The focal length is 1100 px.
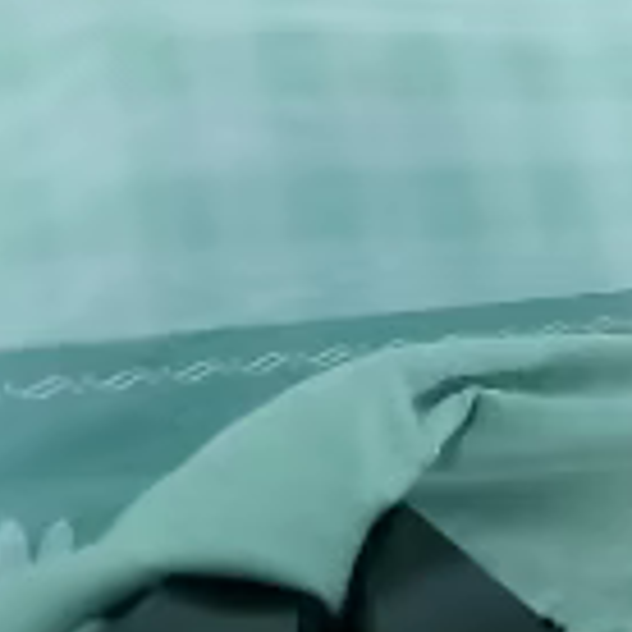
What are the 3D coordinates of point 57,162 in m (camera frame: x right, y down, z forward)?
(-0.115, -0.068, 0.495)

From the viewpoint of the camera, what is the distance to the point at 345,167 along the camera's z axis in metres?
0.56

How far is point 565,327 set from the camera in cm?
59.5

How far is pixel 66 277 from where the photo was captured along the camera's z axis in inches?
18.99

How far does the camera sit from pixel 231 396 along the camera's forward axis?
0.50 metres

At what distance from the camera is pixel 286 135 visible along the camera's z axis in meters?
0.55

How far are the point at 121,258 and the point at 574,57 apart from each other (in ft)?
1.02

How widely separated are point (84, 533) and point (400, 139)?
0.857 feet

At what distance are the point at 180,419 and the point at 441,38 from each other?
0.27 meters

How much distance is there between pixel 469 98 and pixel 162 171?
188 mm

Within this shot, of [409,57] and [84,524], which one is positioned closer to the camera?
[84,524]

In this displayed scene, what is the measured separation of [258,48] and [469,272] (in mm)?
157

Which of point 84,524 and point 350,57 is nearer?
point 84,524

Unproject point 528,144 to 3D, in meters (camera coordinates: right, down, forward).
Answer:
(0.119, -0.097, 0.616)

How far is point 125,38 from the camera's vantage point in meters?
0.53

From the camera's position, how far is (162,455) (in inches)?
18.87

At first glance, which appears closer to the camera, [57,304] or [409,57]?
[57,304]

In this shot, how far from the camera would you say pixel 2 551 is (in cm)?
43.9

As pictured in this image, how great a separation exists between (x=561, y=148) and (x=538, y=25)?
0.251ft

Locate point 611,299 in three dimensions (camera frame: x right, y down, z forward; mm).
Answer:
(166, -9, 613)

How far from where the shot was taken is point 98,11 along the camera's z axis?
526 mm
